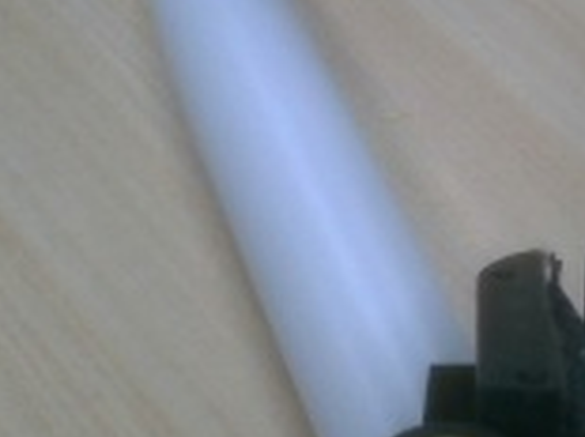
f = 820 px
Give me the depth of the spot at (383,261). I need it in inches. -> about 4.9 in
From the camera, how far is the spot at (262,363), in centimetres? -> about 12.9 cm
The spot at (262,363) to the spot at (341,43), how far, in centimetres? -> about 6.8 cm
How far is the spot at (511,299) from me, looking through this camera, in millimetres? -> about 92 mm
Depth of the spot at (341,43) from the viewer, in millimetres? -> about 164 mm
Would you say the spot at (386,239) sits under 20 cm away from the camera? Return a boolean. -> true
